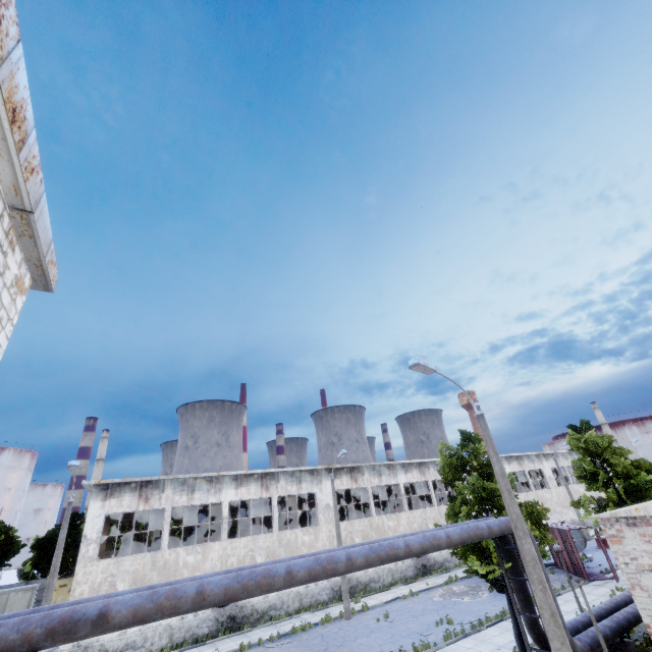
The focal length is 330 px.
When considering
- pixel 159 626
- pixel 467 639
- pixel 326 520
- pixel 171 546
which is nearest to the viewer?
pixel 467 639

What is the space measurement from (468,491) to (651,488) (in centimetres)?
1372

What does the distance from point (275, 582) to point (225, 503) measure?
1993cm

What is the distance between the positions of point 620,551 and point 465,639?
31.3ft

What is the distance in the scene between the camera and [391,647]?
16719mm

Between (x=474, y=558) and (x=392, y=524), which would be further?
(x=392, y=524)

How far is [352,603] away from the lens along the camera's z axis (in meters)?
25.2

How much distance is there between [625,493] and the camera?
69.5 feet

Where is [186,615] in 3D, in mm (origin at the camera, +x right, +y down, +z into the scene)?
(-9138, 19045, 21422)

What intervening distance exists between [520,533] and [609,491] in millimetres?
22333

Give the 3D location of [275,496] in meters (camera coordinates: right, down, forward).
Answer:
(-4.26, 14.42, 27.55)

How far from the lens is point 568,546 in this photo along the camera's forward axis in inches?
962

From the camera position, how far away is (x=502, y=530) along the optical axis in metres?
12.6

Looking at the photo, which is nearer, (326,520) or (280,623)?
(280,623)

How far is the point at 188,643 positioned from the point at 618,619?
23548mm

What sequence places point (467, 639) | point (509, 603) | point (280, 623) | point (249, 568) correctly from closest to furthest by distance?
point (249, 568)
point (509, 603)
point (467, 639)
point (280, 623)

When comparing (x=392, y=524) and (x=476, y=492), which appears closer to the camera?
(x=476, y=492)

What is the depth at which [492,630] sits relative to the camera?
17141 mm

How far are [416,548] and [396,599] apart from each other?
1966 centimetres

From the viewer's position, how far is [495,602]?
21.2 meters

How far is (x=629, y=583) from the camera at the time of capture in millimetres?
11758

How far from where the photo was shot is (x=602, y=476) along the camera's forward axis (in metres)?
22.2

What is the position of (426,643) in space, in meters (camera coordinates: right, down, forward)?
(4.93, 15.57, 16.00)
